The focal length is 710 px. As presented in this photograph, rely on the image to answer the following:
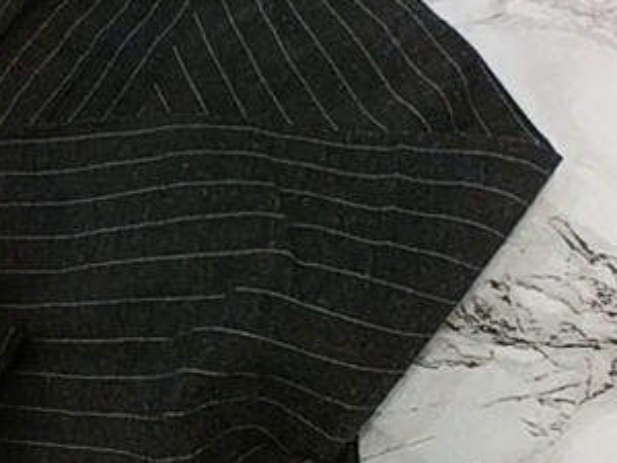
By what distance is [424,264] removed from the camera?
21.6 cm

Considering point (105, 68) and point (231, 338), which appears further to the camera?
point (105, 68)

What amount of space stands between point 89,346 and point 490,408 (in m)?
0.13

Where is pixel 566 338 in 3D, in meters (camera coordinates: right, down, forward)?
(0.082, 0.035, 0.215)

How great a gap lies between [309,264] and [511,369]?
0.07m

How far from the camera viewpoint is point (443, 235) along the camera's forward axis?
217 mm

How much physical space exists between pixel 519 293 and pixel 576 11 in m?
0.11

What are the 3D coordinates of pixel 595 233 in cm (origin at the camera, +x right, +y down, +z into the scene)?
(9.6, 0.2, 22.4)

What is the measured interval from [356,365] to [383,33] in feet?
0.37

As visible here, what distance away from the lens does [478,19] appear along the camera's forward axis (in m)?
0.25

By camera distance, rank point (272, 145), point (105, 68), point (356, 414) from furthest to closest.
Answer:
point (105, 68) > point (272, 145) > point (356, 414)

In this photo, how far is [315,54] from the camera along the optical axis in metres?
0.24

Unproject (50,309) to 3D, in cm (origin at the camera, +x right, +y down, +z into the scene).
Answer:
(-8.5, 2.7, 22.2)

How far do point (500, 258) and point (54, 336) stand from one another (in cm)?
14.7

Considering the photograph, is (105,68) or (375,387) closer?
(375,387)

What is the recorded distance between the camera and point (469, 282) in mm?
215

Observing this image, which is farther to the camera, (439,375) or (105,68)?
(105,68)

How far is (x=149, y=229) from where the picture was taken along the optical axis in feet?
0.73

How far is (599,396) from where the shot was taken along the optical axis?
20.9cm

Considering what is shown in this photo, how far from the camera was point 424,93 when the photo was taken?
0.765ft

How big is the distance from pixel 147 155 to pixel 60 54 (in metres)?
0.06

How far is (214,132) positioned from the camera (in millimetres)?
228

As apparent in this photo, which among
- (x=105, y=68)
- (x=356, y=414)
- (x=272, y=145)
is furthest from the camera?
(x=105, y=68)
